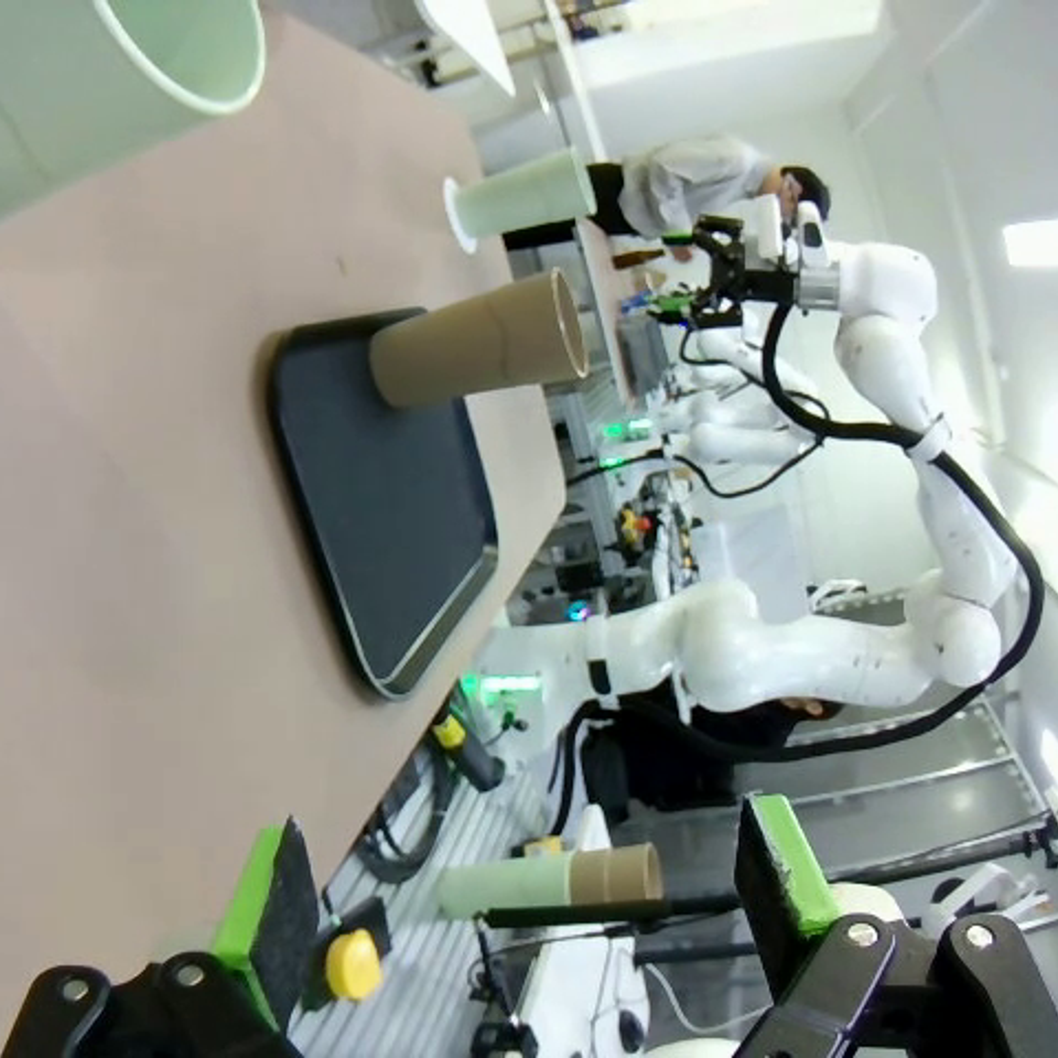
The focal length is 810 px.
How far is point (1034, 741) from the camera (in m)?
3.149
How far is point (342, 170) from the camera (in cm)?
63.7
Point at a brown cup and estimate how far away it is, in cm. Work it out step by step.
Pixel: (481, 340)
Edges: (461, 301), (489, 392)
Size in the image = √((489 − 461)² + (392 − 301)²) = 95 px
Actual size ≈ 7.2 cm
Distance from the camera = focal length × actual size / size in the image = 810 × 7.2 / 95 = 61.4 cm
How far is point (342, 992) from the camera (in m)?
0.611
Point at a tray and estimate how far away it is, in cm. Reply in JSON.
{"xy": [382, 508], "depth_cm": 59.9}
